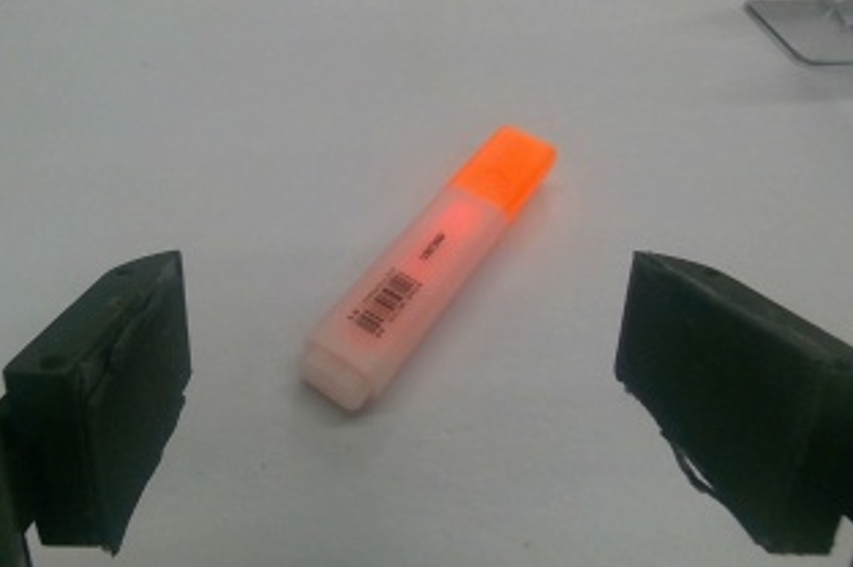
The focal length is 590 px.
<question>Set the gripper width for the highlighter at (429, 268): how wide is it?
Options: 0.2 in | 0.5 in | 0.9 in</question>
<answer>0.9 in</answer>
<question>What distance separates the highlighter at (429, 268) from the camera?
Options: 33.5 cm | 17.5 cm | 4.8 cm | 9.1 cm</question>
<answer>17.5 cm</answer>
